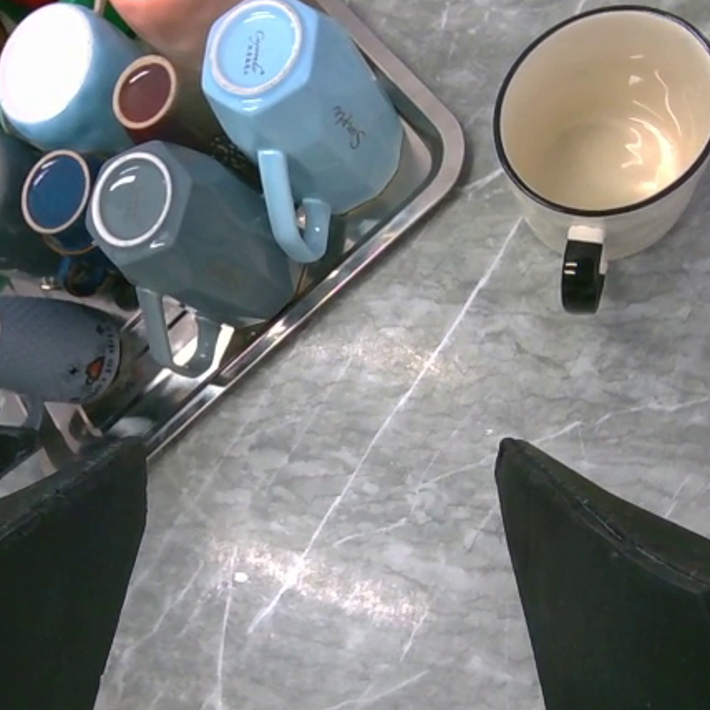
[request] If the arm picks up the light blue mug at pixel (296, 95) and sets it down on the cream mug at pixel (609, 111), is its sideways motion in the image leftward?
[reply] No.
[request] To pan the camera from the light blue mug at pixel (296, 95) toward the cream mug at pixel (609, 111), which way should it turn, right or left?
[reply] Right.
